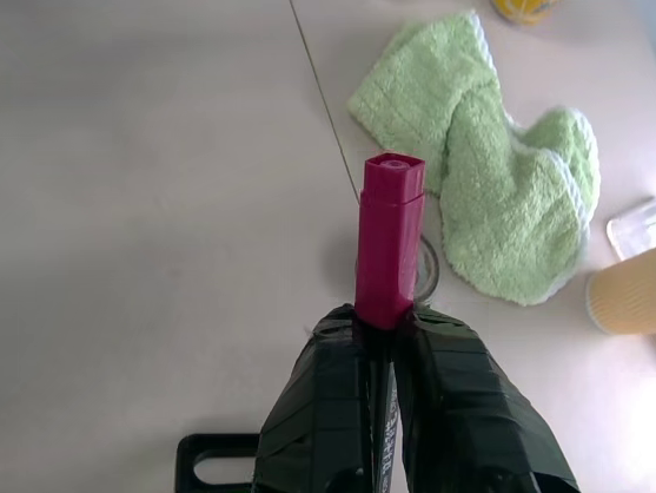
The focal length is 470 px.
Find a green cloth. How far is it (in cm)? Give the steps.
Pixel: (517, 189)
Edge pixels: (378, 61), (582, 252)
Span in the image = sqrt((582 - 378)^2 + (252 - 61)^2) = 279 px
Actual span ≈ 19.4 cm
Depth = focal length * actual span / span in the image = 470 * 19.4 / 279 = 32.7 cm
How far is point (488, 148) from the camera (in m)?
0.303
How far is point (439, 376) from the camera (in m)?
0.069
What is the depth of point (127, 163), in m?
0.258
